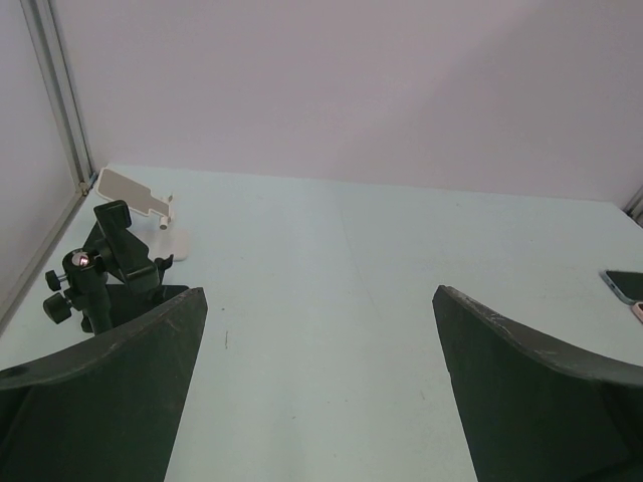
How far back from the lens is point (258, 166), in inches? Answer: 29.7in.
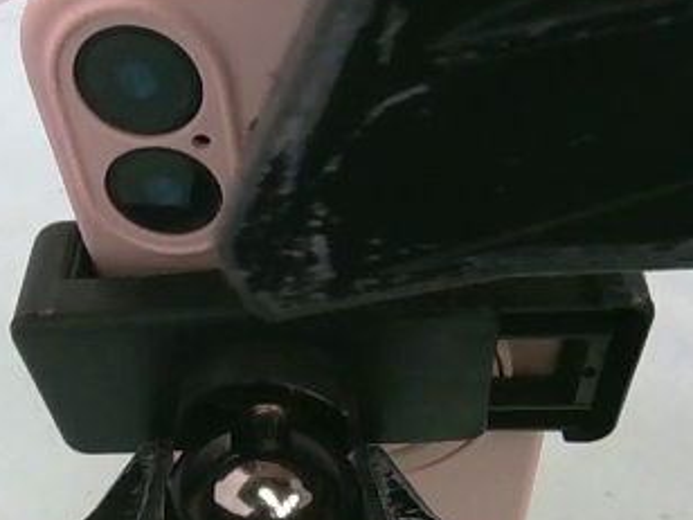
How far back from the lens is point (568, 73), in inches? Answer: 3.1in.
